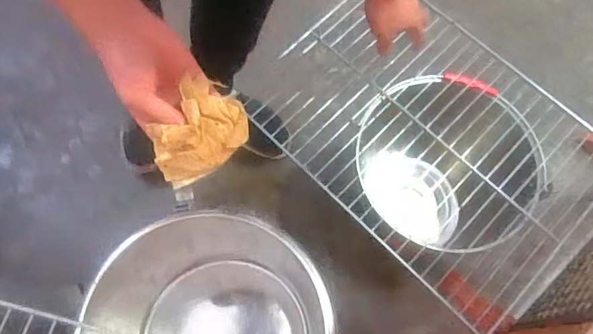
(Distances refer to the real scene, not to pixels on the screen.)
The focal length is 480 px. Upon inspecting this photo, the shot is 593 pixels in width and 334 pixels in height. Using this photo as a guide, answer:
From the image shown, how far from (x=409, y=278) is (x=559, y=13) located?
2.806ft

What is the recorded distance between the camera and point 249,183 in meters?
1.03

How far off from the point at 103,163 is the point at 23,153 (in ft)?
0.59

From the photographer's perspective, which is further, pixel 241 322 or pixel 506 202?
pixel 241 322

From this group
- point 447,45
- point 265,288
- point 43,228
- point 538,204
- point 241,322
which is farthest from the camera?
point 241,322

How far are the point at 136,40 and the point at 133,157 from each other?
578 millimetres

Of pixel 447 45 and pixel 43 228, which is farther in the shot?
pixel 43 228

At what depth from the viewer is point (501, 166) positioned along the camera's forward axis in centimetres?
79.8

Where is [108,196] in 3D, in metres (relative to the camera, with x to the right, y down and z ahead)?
(-0.405, 0.064, 1.031)

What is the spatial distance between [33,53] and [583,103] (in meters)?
1.34

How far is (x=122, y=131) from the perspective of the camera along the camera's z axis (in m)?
1.01

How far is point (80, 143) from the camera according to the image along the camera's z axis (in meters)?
1.07

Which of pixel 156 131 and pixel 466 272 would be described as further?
pixel 466 272

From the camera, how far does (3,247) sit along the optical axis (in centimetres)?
96.1

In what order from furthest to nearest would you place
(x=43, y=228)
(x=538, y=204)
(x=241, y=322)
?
(x=241, y=322) > (x=43, y=228) > (x=538, y=204)

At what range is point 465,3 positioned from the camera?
1.33m

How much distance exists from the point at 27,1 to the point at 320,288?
1032 mm

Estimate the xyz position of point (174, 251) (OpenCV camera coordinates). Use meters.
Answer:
(-0.190, 0.131, 0.745)

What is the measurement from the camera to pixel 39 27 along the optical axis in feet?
3.75

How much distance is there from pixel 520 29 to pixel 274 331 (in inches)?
45.55

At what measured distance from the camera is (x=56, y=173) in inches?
41.08

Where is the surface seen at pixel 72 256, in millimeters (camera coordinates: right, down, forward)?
(-450, 180, 964)

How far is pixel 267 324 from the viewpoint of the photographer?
1.53 meters
